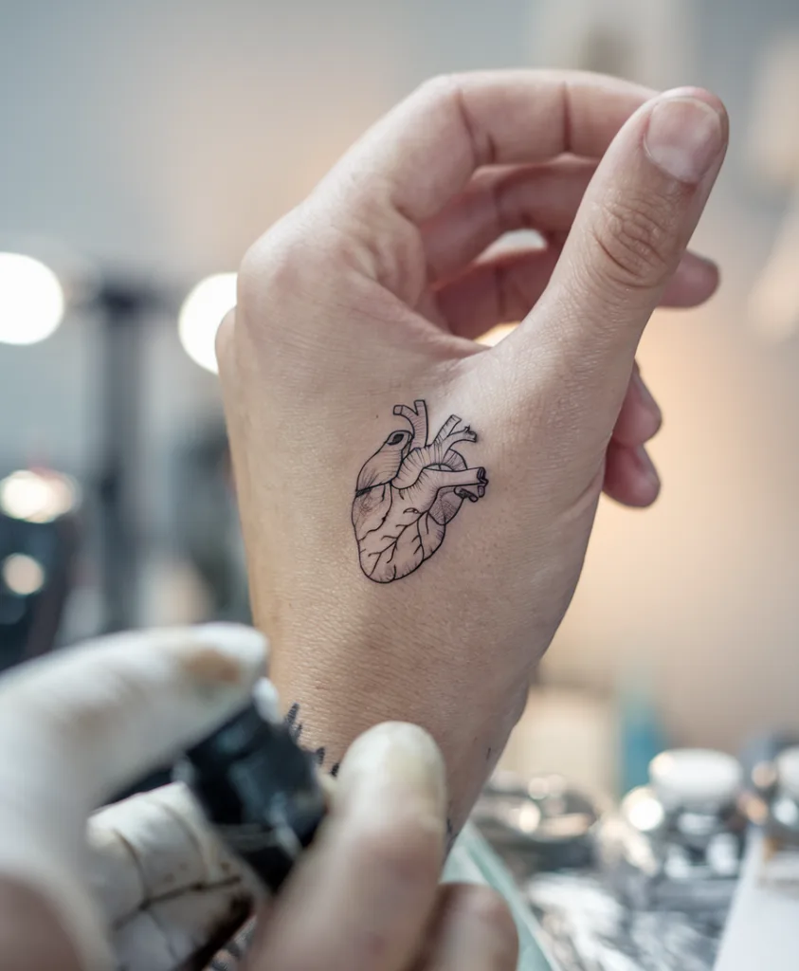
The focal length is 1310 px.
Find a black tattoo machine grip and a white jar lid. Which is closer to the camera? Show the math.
Black tattoo machine grip: pixel (257, 793), depth ≈ 26.8 cm
White jar lid: pixel (695, 778), depth ≈ 47.7 cm
Comparison: 26.8 < 47.7
Closer: black tattoo machine grip
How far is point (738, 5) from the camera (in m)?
0.570
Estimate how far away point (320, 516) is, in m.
0.393
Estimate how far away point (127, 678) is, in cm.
26.2
